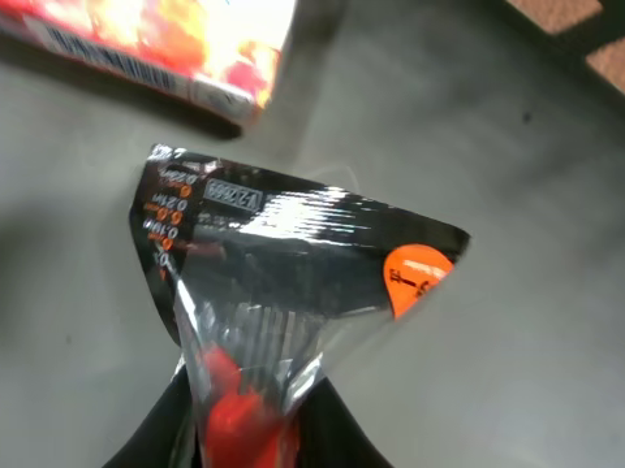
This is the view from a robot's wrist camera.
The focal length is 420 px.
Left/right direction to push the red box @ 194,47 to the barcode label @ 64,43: left.
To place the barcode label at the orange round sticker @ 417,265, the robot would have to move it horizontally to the right in the image.
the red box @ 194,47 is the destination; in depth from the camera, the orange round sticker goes closer
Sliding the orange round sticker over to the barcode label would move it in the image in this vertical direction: up.
